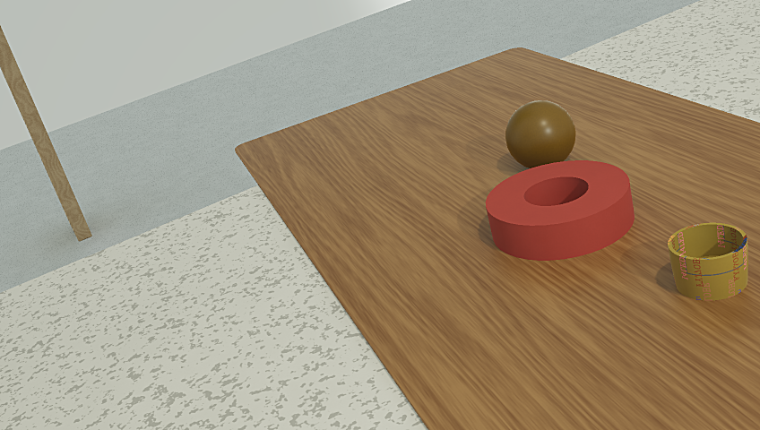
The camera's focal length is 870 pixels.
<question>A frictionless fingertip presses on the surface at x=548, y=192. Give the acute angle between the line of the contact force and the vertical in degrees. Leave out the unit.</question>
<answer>90</answer>
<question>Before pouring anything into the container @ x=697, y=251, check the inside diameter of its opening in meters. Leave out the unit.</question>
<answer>0.027</answer>
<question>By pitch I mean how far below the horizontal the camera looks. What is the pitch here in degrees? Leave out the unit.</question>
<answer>24</answer>
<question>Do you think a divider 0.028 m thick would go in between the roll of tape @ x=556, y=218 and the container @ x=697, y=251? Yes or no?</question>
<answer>Yes</answer>
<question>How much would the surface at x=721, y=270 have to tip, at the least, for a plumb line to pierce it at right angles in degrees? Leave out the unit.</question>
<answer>88</answer>
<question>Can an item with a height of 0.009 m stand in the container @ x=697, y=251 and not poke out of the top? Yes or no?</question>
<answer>Yes</answer>
